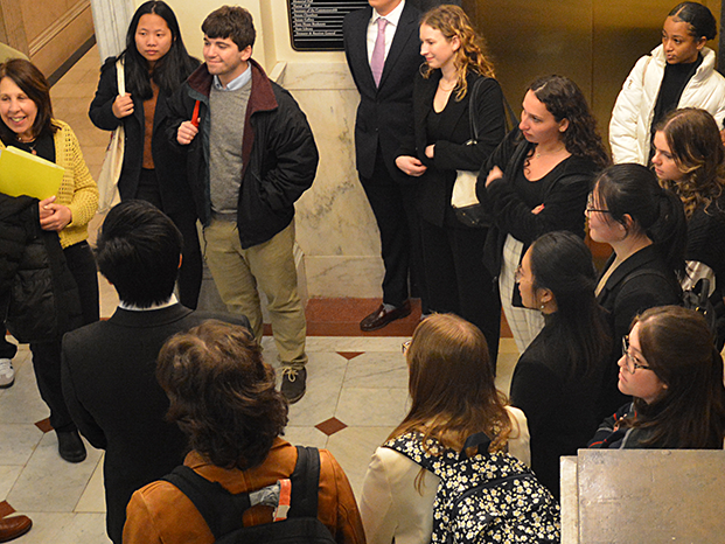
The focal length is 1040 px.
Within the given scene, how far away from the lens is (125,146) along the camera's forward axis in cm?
540

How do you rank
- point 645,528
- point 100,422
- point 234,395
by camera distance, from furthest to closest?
point 100,422 > point 234,395 > point 645,528

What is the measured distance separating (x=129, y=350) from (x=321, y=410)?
229 cm

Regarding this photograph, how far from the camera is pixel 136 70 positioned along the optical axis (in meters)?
5.27

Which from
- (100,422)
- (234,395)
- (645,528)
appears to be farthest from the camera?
(100,422)

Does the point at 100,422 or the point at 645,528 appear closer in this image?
the point at 645,528

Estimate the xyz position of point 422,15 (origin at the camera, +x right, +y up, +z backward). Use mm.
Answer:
(314, 1351, -5469)

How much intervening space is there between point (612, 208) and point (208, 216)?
2276 mm

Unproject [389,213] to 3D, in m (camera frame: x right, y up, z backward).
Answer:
(0.15, 0.34, -5.92)

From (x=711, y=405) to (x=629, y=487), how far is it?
91cm

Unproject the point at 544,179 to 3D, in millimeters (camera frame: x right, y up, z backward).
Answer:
(757, 387, -4344)

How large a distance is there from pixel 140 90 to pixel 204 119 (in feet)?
1.56

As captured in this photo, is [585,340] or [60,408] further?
[60,408]

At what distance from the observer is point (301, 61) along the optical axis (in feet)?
19.4

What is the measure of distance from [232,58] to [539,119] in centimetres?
150

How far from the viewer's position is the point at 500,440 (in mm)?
2802

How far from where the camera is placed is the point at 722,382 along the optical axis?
2.98 metres

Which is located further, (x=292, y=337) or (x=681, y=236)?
(x=292, y=337)

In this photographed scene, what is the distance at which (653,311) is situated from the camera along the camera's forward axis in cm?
303

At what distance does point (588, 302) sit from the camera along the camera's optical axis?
11.0ft

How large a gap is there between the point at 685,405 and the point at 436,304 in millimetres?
2811

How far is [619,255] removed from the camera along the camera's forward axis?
12.3ft

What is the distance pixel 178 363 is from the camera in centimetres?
257
